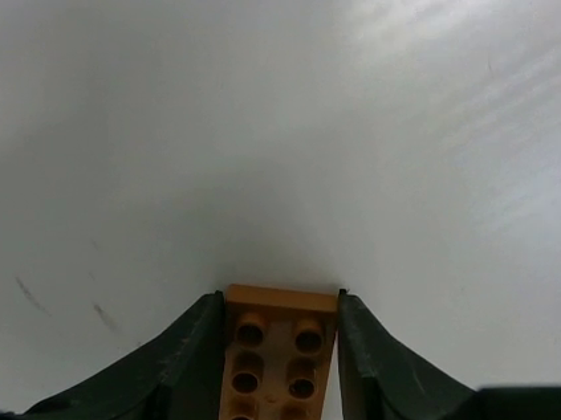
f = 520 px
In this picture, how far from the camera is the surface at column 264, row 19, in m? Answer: 0.123 m from the camera.
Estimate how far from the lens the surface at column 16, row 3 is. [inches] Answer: Around 4.9 in.
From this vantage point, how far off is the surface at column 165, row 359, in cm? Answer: 9.5 cm or so.
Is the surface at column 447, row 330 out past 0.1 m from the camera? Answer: yes
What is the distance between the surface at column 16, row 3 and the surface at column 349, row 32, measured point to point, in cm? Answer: approx 7.7 cm
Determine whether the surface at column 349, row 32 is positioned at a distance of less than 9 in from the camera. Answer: yes
